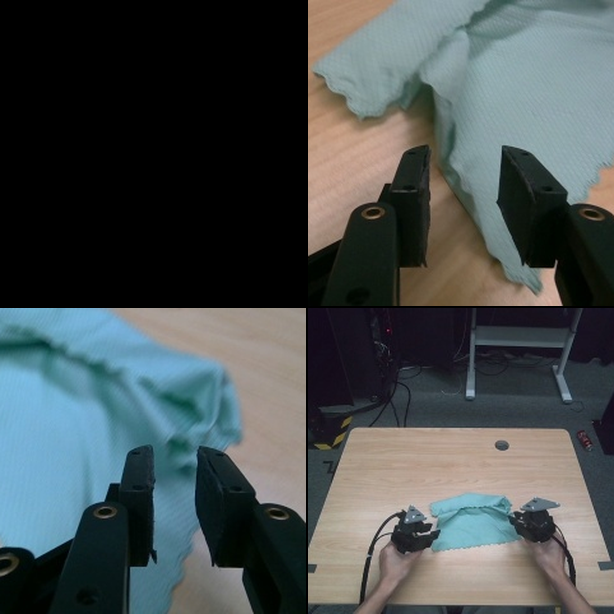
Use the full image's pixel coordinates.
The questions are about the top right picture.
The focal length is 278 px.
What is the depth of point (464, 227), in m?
0.12
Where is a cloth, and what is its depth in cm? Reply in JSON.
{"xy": [551, 96], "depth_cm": 16.6}
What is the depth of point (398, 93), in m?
0.15
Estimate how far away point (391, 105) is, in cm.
14.9
